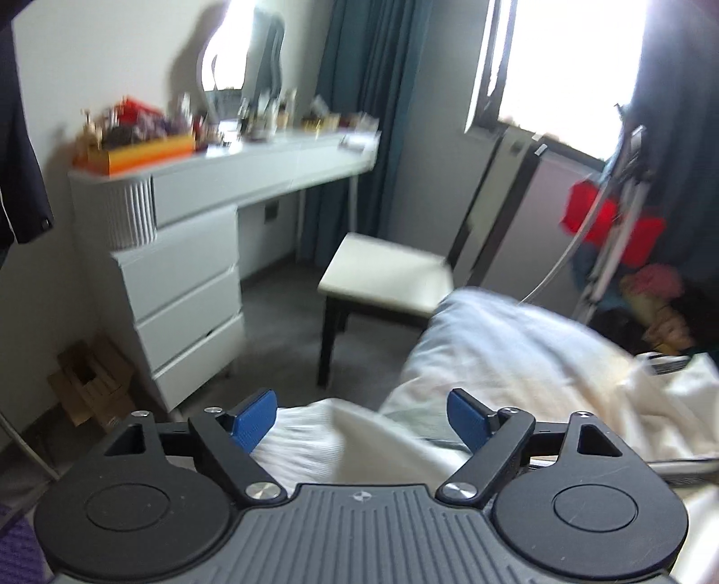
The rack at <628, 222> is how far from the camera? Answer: 73.2 cm.
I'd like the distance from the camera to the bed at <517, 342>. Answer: 41.8 cm.
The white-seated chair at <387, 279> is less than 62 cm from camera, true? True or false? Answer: False.
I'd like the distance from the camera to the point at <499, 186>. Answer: 80.8 cm.
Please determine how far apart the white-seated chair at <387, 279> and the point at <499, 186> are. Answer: 42.4 cm.
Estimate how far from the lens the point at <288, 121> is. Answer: 118.0 cm.
